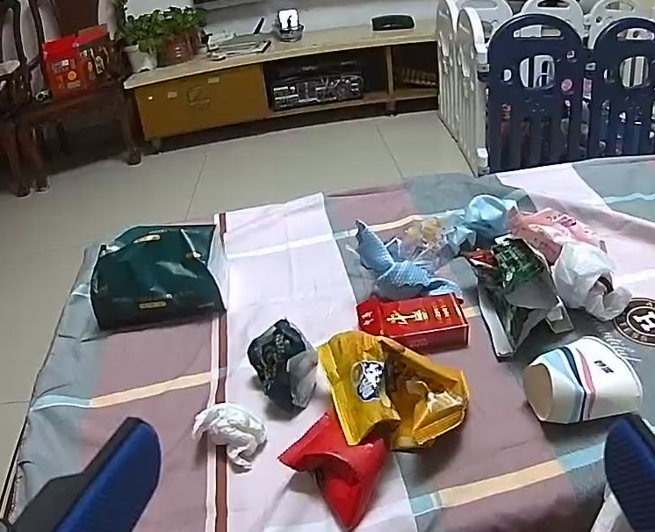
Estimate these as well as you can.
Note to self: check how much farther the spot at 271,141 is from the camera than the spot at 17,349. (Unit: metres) Around 0.99 meters, I think.
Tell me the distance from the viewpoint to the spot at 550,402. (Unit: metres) It's roughly 0.39 meters from the lens.
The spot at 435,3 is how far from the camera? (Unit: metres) Maybe 2.59 meters.
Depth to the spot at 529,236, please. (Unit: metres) The spot at 529,236 sits about 0.58 meters away.
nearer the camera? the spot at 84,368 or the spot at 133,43 The spot at 84,368 is the nearer one.
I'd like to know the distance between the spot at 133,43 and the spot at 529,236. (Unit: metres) roughly 2.29 meters
